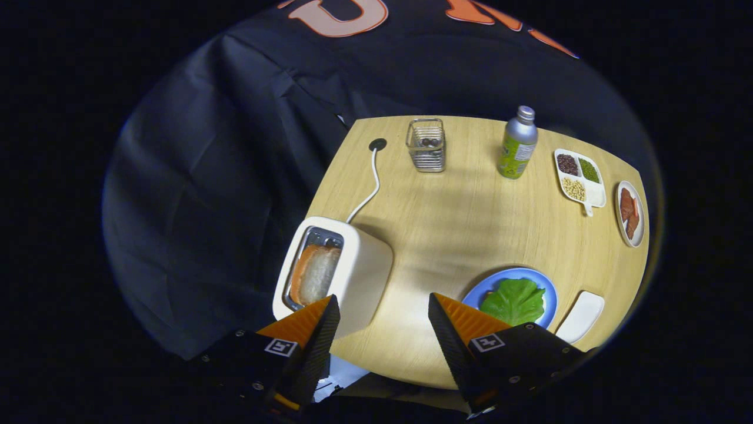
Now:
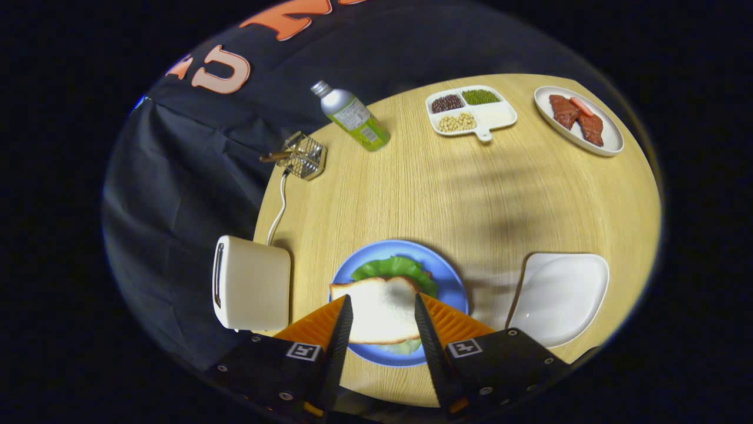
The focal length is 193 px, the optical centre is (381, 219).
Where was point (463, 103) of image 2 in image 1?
[579, 172]
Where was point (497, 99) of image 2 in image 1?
[598, 179]
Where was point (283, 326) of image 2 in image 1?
[363, 327]
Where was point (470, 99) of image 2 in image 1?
[584, 170]
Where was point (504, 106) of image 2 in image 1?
[601, 189]
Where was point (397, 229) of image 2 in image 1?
[522, 258]
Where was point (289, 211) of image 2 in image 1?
[385, 196]
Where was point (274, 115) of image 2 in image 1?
[365, 76]
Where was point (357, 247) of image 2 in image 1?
[485, 264]
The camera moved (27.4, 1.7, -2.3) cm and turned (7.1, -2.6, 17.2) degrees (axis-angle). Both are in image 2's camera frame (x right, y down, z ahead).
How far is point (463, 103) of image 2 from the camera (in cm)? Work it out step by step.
In image 1: (579, 172)
Lens distortion: too large to triangulate
Depth by eye: about 28.3 cm
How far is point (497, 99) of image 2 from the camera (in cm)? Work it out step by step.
In image 1: (598, 179)
Lens distortion: too large to triangulate
Depth by eye: about 24.3 cm
